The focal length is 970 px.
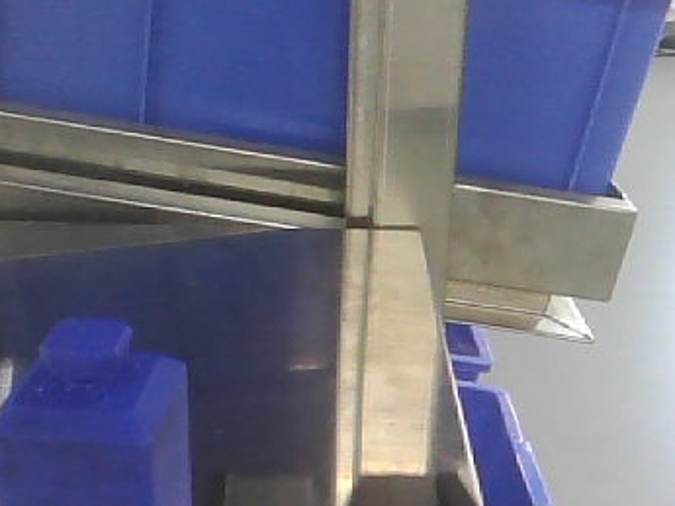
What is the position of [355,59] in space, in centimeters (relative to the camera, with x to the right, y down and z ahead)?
(1.0, -10.9, 55.2)

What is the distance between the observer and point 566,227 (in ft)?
2.09

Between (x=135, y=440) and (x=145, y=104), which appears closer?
(x=135, y=440)

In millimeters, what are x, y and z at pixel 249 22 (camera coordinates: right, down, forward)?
(-55, -144, 610)

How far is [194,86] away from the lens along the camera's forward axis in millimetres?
626

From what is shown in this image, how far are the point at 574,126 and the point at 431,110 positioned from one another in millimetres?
132

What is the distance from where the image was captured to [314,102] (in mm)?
630

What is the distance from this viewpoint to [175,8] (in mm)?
607

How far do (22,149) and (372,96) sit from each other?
0.23 m

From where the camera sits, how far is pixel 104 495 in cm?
26.1

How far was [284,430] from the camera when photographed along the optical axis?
1.203ft

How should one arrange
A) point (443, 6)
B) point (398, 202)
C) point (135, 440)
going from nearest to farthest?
point (135, 440), point (443, 6), point (398, 202)

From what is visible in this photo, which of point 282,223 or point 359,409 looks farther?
point 282,223

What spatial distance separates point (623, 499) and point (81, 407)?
4.778ft

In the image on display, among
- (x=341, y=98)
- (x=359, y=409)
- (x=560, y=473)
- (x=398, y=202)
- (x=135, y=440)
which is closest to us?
(x=135, y=440)

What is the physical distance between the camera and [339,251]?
540 mm

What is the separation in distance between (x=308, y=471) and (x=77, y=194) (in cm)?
29.7

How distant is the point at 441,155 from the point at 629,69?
155mm

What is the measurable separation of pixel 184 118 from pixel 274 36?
8.0 cm

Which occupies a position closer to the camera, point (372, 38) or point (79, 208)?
point (372, 38)

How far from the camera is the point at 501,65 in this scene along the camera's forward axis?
620mm

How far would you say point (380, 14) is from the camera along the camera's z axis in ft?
1.77

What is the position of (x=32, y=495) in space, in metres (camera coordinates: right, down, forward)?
(-0.083, 0.066, 0.263)
